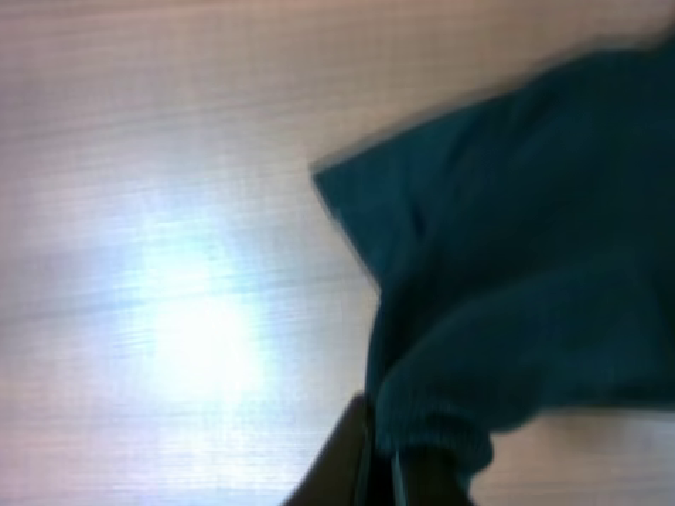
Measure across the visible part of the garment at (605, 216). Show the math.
Actual size ≈ 25.1 cm
Endpoints: (569, 62), (650, 407)
Size in pixels = √((650 − 569)² + (407 − 62)²) = 354 px
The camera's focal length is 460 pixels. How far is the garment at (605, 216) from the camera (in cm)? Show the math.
Depth = focal length × actual size ÷ size in pixels = 460 × 25.1 ÷ 354 = 32.6 cm
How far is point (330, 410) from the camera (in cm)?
32.1
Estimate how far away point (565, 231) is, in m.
0.320
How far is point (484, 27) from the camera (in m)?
0.346
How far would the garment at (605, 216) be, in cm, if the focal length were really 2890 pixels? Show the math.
Depth = focal length × actual size ÷ size in pixels = 2890 × 25.1 ÷ 354 = 204.9 cm
